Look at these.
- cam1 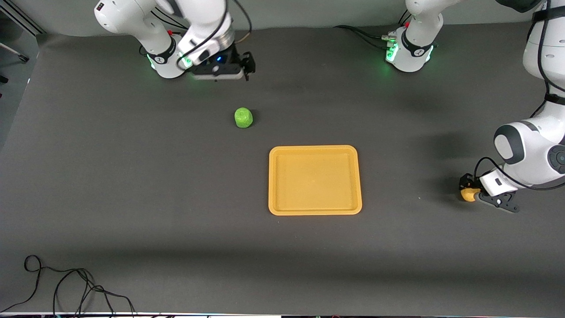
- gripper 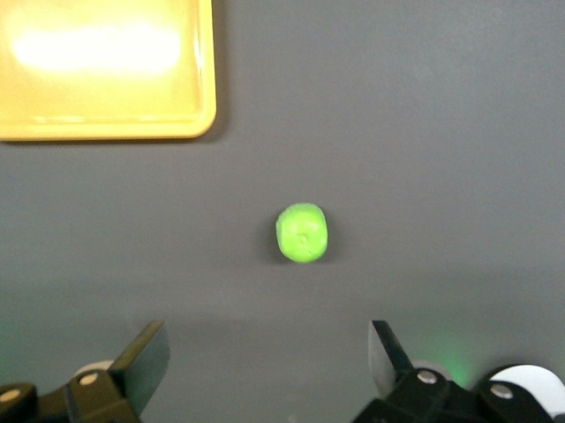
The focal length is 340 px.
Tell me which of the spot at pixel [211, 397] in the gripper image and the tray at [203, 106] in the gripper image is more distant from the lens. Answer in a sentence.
The farther one is the spot at pixel [211, 397] in the gripper image.
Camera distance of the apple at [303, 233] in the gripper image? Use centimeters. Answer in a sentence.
The apple at [303, 233] in the gripper image sits about 41.4 cm away.
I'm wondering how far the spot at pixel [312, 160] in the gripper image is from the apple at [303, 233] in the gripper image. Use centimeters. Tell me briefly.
Straight line: 11.0 cm.
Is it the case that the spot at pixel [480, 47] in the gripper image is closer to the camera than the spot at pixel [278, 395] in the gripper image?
Yes
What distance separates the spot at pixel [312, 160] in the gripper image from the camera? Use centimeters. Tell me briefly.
Depth: 46.6 cm.
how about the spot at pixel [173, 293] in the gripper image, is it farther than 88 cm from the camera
No
